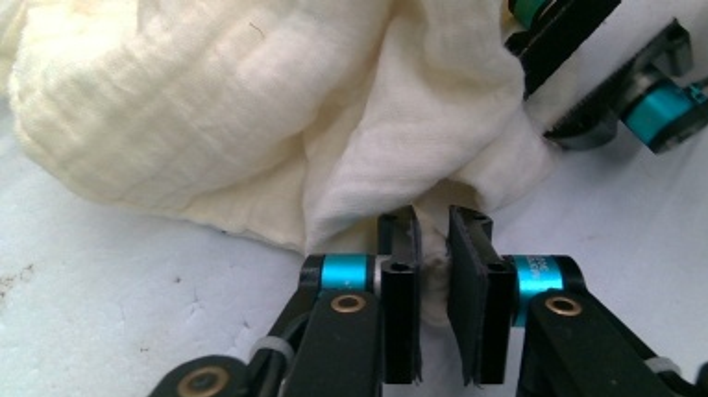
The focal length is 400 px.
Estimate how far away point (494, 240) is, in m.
0.12
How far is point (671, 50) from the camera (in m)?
0.11
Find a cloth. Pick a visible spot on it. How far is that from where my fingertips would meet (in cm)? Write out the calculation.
Where the fingertips would meet: at (426, 248), depth ≈ 11.4 cm
Cloth: at (270, 119), depth ≈ 10.2 cm
Ahead = object depth − fingertip depth = 10.2 − 11.4 = -1.2 cm
Right of the fingertips ≈ -4.0 cm
Down from the fingertips ≈ -3.4 cm
Straight-line distance = √(ahead² + right² + down²) = √((-1.2)² + (-4.0)² + (-3.4)²) = 5.4 cm
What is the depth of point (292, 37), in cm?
9.8
